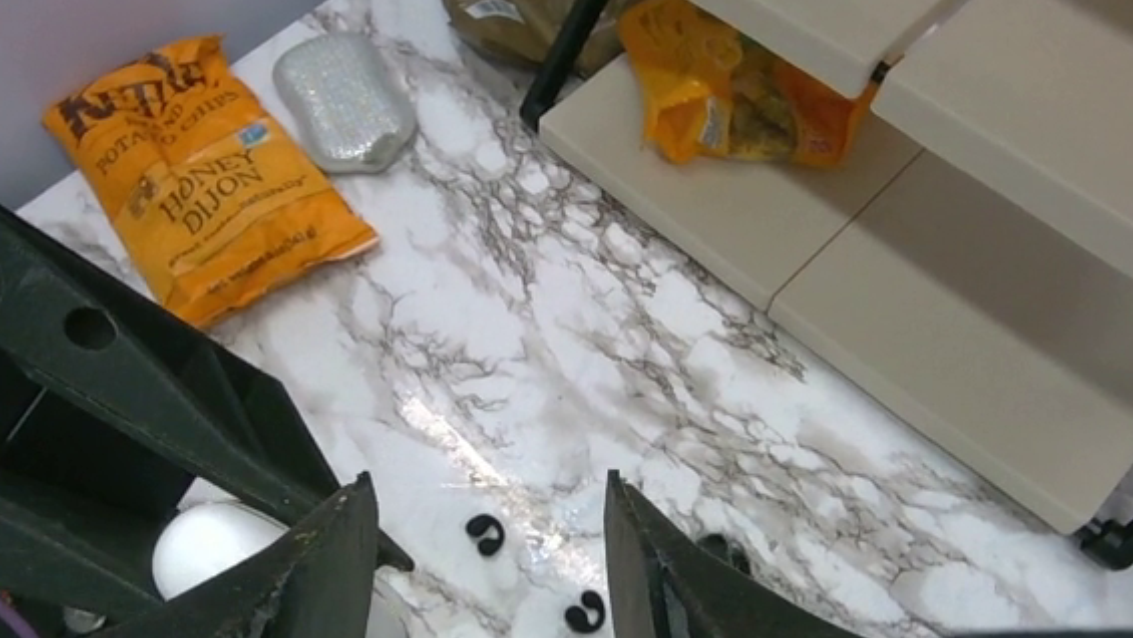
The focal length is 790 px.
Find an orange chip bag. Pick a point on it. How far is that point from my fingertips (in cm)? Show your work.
Where the fingertips would meet: at (488, 498), depth ≈ 14.9 cm
Orange chip bag: at (219, 207), depth ≈ 58.9 cm
Ahead = object depth - fingertip depth = 58.9 - 14.9 = 44.0 cm
Right of the fingertips ≈ -22.0 cm
Down from the fingertips ≈ -15.9 cm
Straight-line distance = √(ahead² + right² + down²) = √(44.0² + (-22.0)² + (-15.9)²) = 51.7 cm
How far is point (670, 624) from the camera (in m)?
0.082
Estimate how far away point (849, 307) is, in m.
0.532
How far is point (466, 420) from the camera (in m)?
0.550
